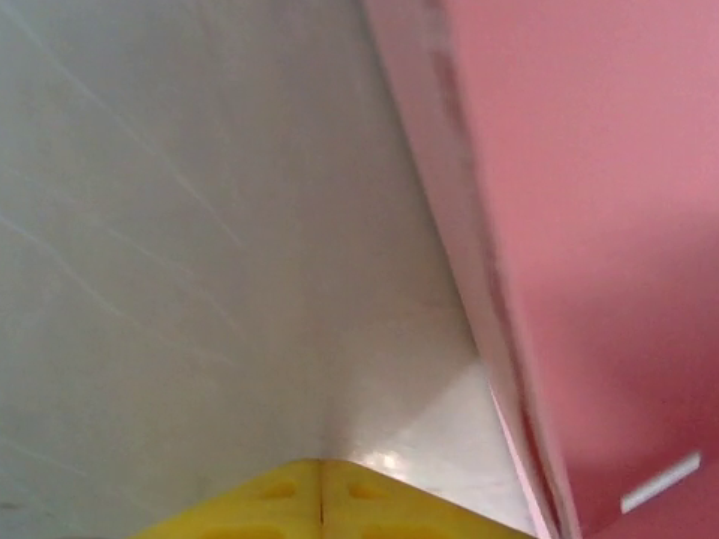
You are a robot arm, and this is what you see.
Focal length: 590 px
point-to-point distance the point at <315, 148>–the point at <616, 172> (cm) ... 5
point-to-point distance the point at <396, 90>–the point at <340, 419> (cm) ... 5
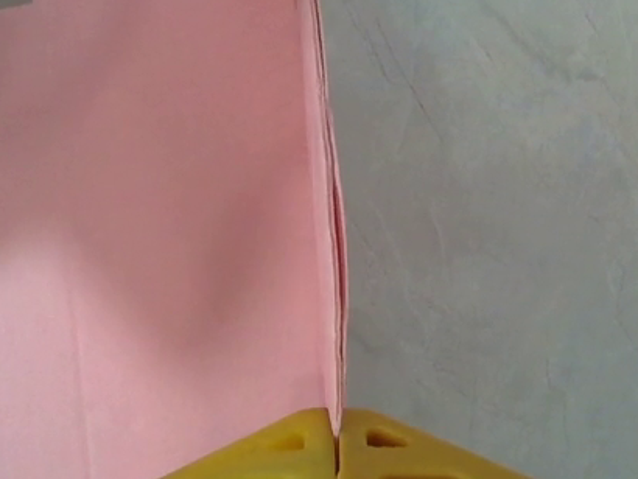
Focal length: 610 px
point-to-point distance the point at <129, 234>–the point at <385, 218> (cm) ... 8
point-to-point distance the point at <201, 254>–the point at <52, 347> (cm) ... 4
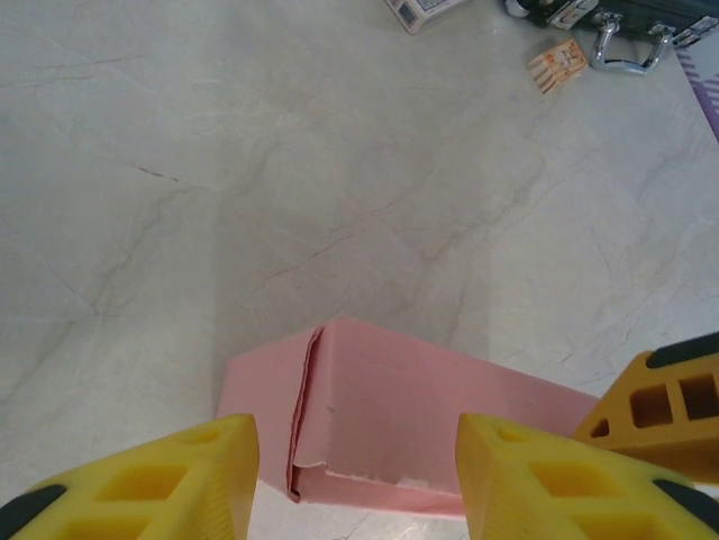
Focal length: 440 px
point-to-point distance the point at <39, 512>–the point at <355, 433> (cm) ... 6
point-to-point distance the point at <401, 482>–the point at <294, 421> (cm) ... 3
